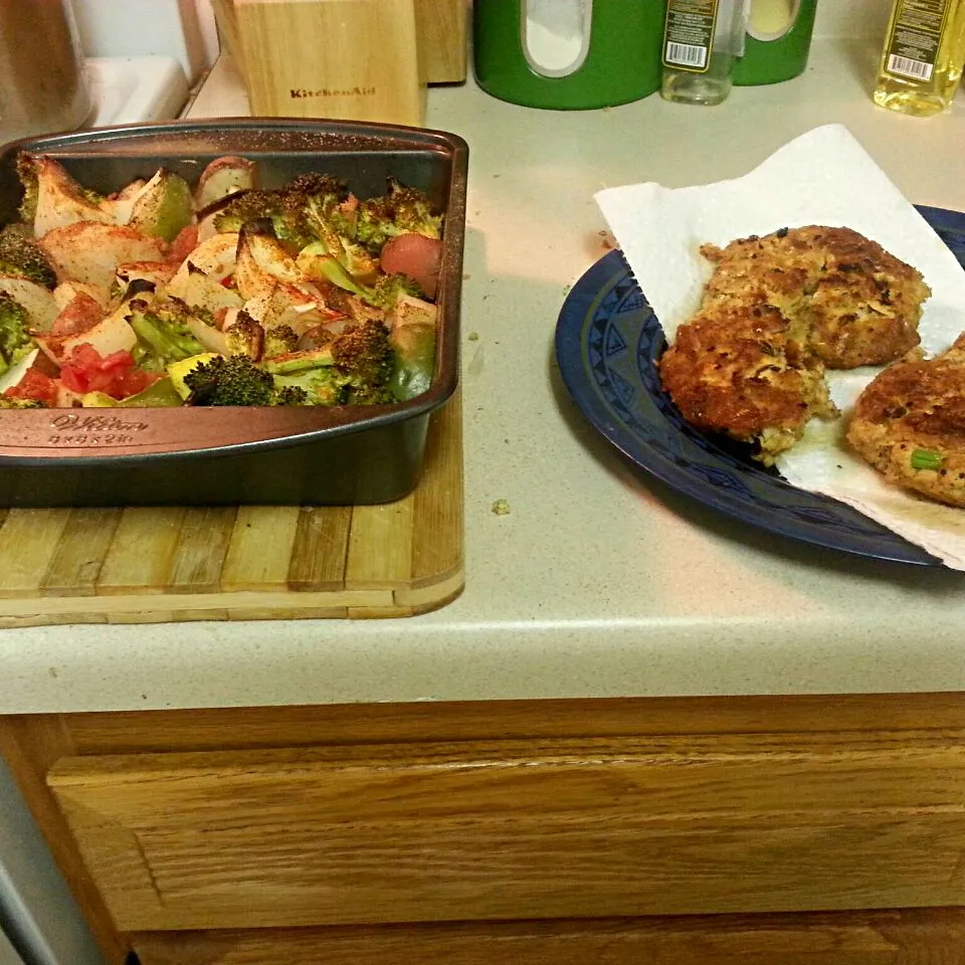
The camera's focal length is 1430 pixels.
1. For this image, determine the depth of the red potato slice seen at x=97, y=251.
67.0 centimeters
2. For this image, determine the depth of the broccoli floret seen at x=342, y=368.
60.3 centimeters
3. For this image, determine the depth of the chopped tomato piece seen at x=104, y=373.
61.4 centimeters
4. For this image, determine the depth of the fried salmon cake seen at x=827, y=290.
71.5 centimeters
